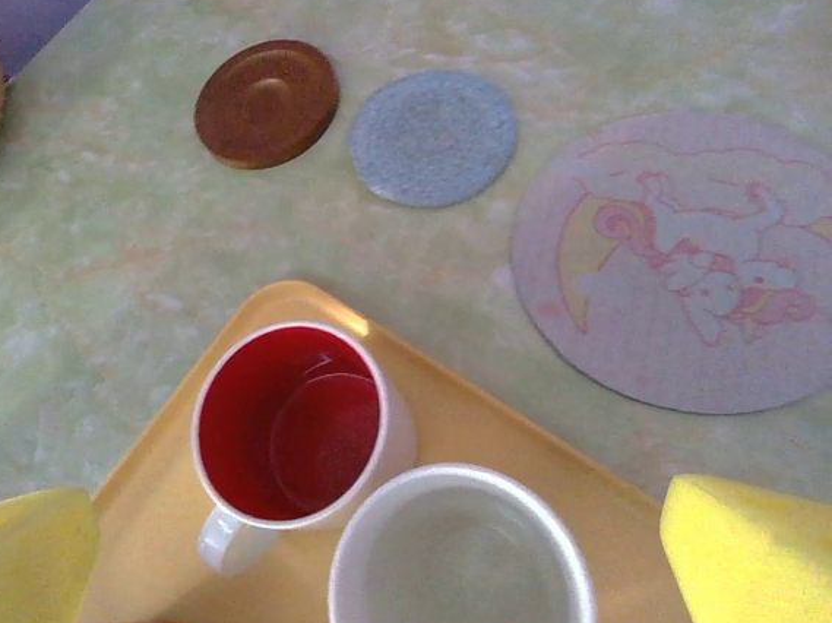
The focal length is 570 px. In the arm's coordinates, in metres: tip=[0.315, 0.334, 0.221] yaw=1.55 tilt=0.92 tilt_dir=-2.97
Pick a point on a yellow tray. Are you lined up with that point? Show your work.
Yellow tray: at (151, 576)
Where the gripper would land if lowered straight down: (480, 547)
Gap right in the image ≈ -0.174 m
Gap up in the image ≈ -0.011 m
Image right, in the arm's axes = (cos(yaw), sin(yaw)) = (cos(1.55), sin(1.55)) = (0.021, 1.000)
Image up, in the arm's axes = (-sin(yaw), cos(yaw)) = (-1.000, 0.021)
Move = gap right × image right + gap up × image up = -0.174 × (0.021, 1.000) + (-0.011) × (-1.000, 0.021) = (0.007, -0.174) m
Target = tip + move = (0.315, 0.334) + (0.007, -0.174) = (0.322, 0.160) m
Length of the move = √(0.007² + (-0.174)²) = 0.174 m
Lined up (within 0.02 m)? 0.174 ≥ 0.02, so no
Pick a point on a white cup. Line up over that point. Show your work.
White cup: at (454, 552)
Where the gripper would land if lowered straight down: (480, 547)
Gap right in the image ≈ -0.012 m
Gap up in the image ≈ -0.002 m
Image right, in the arm's axes = (cos(yaw), sin(yaw)) = (cos(1.55), sin(1.55)) = (0.021, 1.000)
Image up, in the arm's axes = (-sin(yaw), cos(yaw)) = (-1.000, 0.021)
Move = gap right × image right + gap up × image up = -0.012 × (0.021, 1.000) + (-0.002) × (-1.000, 0.021) = (0.002, -0.012) m
Target = tip + move = (0.315, 0.334) + (0.002, -0.012) = (0.317, 0.322) m
Length of the move = √(0.002² + (-0.012)²) = 0.012 m
Lined up before the move (within 0.02 m)? 0.012 < 0.02, so yes
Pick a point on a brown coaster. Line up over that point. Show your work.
Brown coaster: at (268, 103)
Where the gripper would land if lowered straight down: (480, 547)
Gap right in the image ≈ -0.121 m
Gap up in the image ≈ 0.294 m
Image right, in the arm's axes = (cos(yaw), sin(yaw)) = (cos(1.55), sin(1.55)) = (0.021, 1.000)
Image up, in the arm's axes = (-sin(yaw), cos(yaw)) = (-1.000, 0.021)
Move = gap right × image right + gap up × image up = -0.121 × (0.021, 1.000) + 0.294 × (-1.000, 0.021) = (-0.297, -0.115) m
Target = tip + move = (0.315, 0.334) + (-0.297, -0.115) = (0.018, 0.219) m
Length of the move = √((-0.297)² + (-0.115)²) = 0.318 m
Lined up before the move (within 0.02 m)? 0.318 ≥ 0.02, so no
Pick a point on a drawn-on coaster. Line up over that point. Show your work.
Drawn-on coaster: at (674, 234)
Where the gripper would land if lowered straight down: (480, 547)
Gap right in the image ≈ 0.119 m
Gap up in the image ≈ 0.152 m
Image right, in the arm's axes = (cos(yaw), sin(yaw)) = (cos(1.55), sin(1.55)) = (0.021, 1.000)
Image up, in the arm's axes = (-sin(yaw), cos(yaw)) = (-1.000, 0.021)
Move = gap right × image right + gap up × image up = 0.119 × (0.021, 1.000) + 0.152 × (-1.000, 0.021) = (-0.150, 0.122) m
Target = tip + move = (0.315, 0.334) + (-0.150, 0.122) = (0.165, 0.456) m
Length of the move = √((-0.150)² + 0.122²) = 0.193 m
Lined up before the move (within 0.02 m)? 0.193 ≥ 0.02, so no
